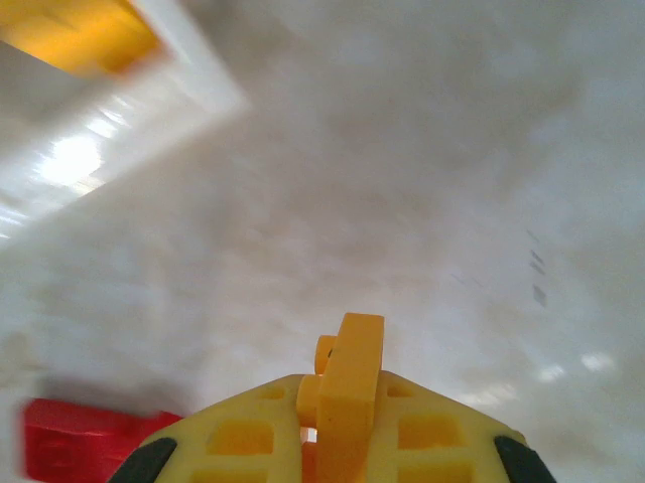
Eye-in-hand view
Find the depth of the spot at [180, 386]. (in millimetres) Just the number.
199
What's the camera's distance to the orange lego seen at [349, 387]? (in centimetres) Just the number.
6.8
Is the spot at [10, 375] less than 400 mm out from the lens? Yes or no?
yes
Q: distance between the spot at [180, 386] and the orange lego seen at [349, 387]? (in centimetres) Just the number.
15.9
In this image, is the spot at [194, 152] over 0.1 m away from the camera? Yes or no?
yes
